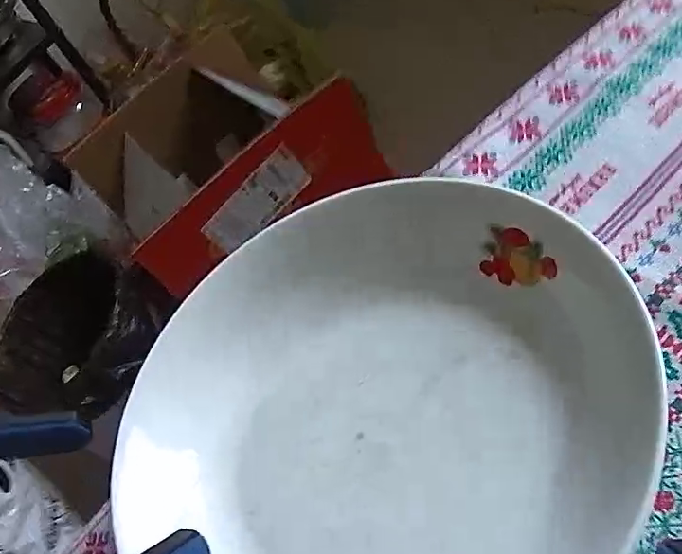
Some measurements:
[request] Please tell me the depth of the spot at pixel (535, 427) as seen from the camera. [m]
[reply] 0.218 meters from the camera.
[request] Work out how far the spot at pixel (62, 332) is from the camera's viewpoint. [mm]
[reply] 996 millimeters.
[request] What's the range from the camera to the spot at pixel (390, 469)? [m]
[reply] Approximately 0.231 meters.
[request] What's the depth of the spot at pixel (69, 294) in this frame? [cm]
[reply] I'd estimate 98.1 centimeters.
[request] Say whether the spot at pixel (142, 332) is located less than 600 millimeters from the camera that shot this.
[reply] No.
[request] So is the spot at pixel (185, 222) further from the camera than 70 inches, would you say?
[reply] No.
